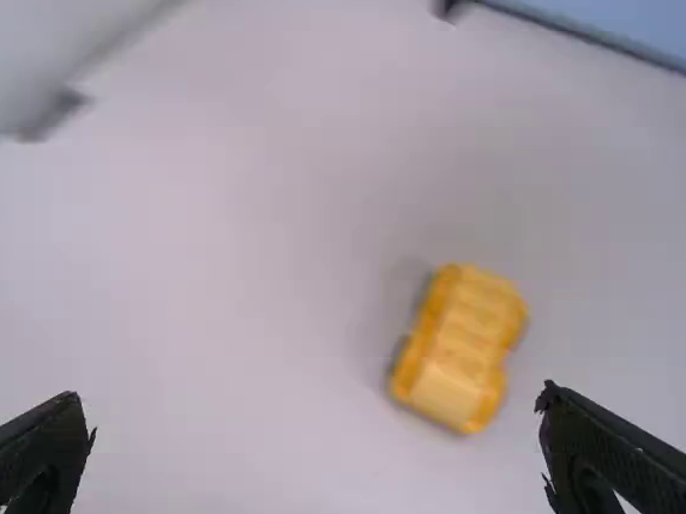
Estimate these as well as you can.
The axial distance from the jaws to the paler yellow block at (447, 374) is 12.9 cm.
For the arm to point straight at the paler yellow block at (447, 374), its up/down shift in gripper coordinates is 10.3 cm down.
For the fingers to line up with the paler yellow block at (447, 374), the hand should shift 7.3 cm to the right.
